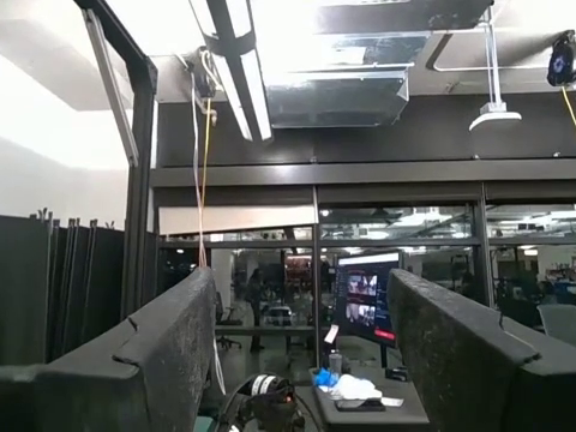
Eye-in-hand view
Which is closest to the camera between pixel x=31, y=127 and pixel x=131, y=83?
[1] pixel x=31, y=127
[2] pixel x=131, y=83
[2] pixel x=131, y=83
what is distance between pixel x=89, y=252 and pixel x=131, y=83
[1] 1.0 meters
[2] 2.1 meters
[2] 2.1 meters
dist pixel x=31, y=127 to pixel x=29, y=287?
[1] 1.0 meters
[2] 0.5 meters
[1] 1.0 meters
Where along the depth axis is pixel x=89, y=252, counting from the camera?
[1] 4.0 meters
[2] 2.5 meters
[2] 2.5 meters
Is pixel x=161, y=399 in excess of 0.03 meters from the lens?
[1] Yes
[2] No
[1] Yes
Checking: how far is pixel x=29, y=287 from my camera right now?
[1] 3.2 meters
[2] 2.1 meters
[2] 2.1 meters
